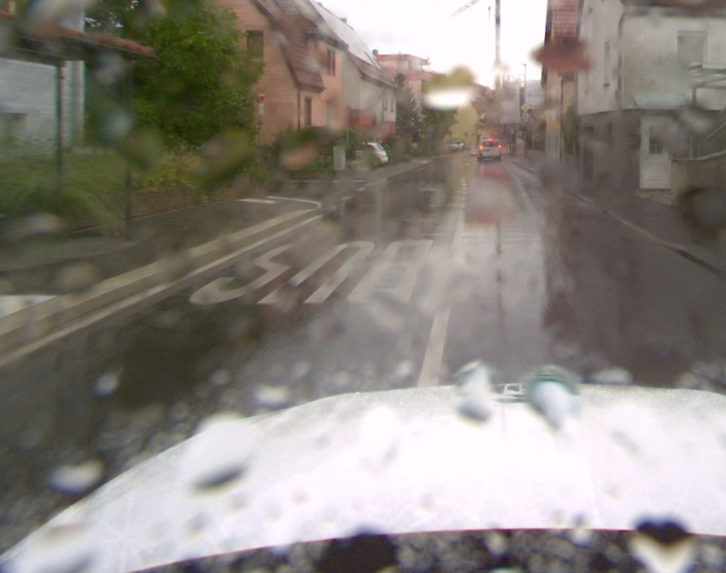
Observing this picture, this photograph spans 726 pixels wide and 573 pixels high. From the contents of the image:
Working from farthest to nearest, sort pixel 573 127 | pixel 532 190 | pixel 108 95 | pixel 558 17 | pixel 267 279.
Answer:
pixel 532 190, pixel 558 17, pixel 573 127, pixel 108 95, pixel 267 279

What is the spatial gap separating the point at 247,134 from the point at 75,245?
30.7 feet

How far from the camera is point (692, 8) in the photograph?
14951 millimetres

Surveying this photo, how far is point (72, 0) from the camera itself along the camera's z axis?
1326cm

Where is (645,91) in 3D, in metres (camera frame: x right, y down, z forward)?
(7.75, -5.14, 15.77)

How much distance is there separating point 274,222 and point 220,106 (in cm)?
620

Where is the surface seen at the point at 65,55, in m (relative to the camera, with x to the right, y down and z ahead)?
(-3.43, -2.74, 8.11)

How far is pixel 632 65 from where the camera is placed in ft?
51.6

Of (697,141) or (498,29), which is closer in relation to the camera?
(697,141)

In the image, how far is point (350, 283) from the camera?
23.6 feet

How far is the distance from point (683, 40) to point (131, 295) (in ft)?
50.5

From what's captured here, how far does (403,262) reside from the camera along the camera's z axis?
27.4 feet

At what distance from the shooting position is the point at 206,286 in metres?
7.54

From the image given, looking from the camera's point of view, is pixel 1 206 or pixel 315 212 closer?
pixel 1 206

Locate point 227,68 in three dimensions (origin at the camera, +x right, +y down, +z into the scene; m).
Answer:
(-3.56, -5.80, 17.58)

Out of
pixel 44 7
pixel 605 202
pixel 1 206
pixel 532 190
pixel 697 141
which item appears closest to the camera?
pixel 1 206

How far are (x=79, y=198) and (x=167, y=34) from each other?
7.62 m

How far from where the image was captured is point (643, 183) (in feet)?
54.7

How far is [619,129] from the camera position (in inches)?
669

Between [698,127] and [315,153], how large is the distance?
50.7 ft

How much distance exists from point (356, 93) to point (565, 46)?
654 inches

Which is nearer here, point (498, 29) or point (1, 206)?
point (1, 206)

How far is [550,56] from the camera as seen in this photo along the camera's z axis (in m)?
34.3
